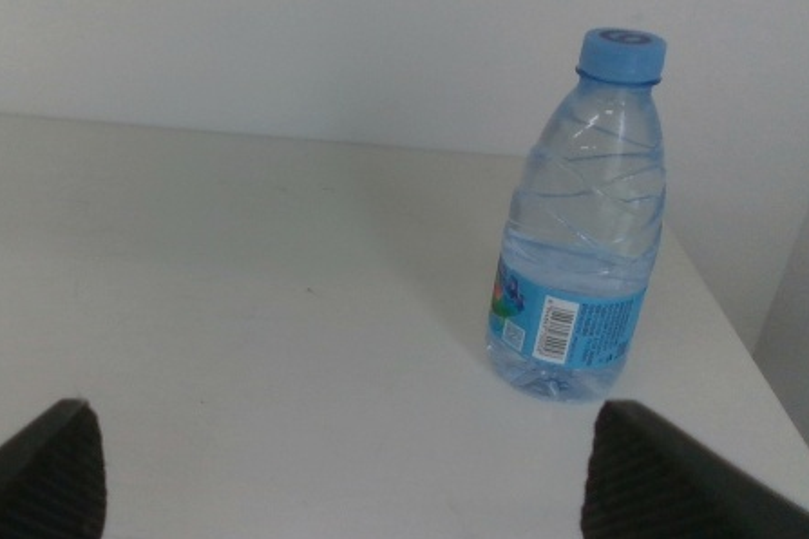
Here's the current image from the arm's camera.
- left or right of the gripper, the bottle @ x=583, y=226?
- Looks like right.
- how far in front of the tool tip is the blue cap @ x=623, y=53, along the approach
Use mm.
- 222 millimeters.
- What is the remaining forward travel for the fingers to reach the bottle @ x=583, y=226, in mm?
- Around 228 millimeters to go.
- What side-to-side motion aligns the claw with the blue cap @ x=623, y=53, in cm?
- Approximately 11.4 centimeters to the right.
